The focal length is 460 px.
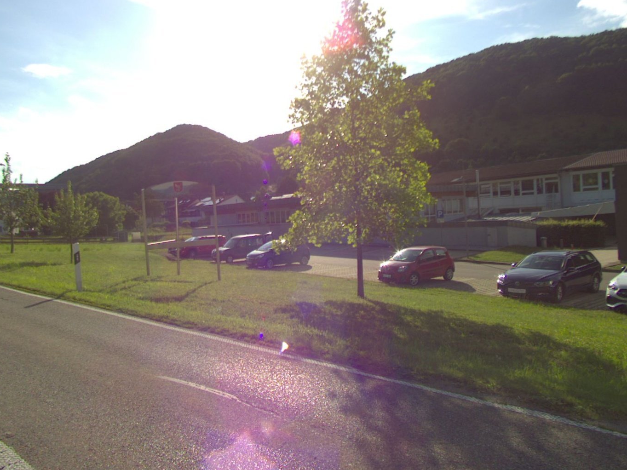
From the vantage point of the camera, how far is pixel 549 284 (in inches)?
612

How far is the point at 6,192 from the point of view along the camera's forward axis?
30.7 meters

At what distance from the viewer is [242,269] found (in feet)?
84.6

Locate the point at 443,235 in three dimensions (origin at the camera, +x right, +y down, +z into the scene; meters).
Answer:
(9.87, 0.02, 36.83)

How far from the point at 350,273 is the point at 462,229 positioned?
14692 mm

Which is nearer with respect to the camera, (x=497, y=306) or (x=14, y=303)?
(x=14, y=303)

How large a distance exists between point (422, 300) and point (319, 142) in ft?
17.6

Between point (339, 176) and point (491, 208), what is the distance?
4447cm

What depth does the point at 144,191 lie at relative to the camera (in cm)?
1624

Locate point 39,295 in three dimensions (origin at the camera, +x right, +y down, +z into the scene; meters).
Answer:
(-6.02, 1.31, 9.55)

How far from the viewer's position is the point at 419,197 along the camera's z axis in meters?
10.9

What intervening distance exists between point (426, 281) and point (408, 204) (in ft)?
32.1

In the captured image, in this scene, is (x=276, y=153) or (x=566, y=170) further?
(x=566, y=170)

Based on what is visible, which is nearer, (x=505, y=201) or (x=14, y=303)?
(x=14, y=303)

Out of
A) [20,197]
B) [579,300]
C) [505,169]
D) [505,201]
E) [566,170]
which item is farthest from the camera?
[505,169]

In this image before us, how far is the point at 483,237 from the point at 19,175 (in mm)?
33633

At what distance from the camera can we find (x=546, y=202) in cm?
4770

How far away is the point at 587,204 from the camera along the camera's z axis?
4515 cm

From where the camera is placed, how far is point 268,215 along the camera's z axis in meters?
52.4

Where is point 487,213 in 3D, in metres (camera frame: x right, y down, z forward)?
(18.14, -2.28, 50.68)

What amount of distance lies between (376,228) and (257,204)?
41.8 metres

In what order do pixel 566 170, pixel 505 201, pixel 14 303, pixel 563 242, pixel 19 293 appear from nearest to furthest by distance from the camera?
pixel 14 303, pixel 19 293, pixel 563 242, pixel 566 170, pixel 505 201

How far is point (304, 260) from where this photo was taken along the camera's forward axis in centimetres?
2858
